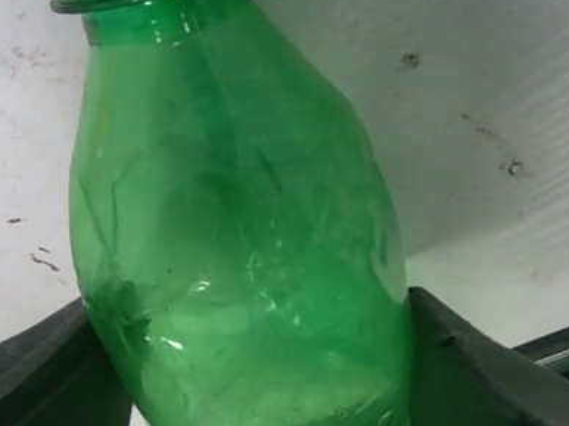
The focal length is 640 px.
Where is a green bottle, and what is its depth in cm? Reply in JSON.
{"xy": [236, 261], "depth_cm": 9.4}
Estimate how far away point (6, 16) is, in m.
0.124
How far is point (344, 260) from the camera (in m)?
0.101
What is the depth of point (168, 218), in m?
0.094
